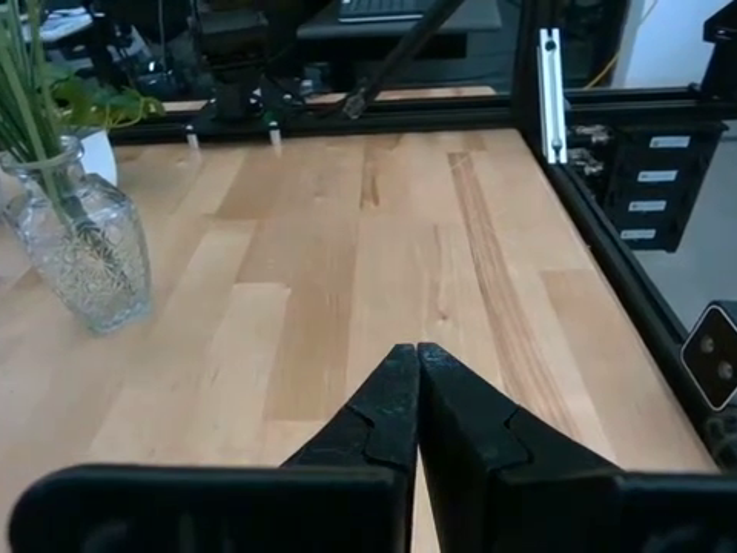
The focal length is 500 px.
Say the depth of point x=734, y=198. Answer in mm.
2228 millimeters

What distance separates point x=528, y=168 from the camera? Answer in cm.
53.5 centimeters

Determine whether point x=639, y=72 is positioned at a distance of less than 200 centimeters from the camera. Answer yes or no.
no

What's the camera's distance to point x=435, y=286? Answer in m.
0.376 meters

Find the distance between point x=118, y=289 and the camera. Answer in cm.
33.0 centimeters

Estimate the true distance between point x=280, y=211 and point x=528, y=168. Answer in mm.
267 millimeters

